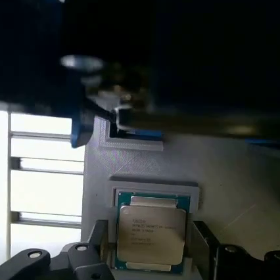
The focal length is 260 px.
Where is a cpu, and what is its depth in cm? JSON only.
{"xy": [150, 232], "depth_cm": 16.0}
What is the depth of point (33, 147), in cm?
17.8
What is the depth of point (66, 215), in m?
0.183
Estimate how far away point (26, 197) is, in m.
0.182
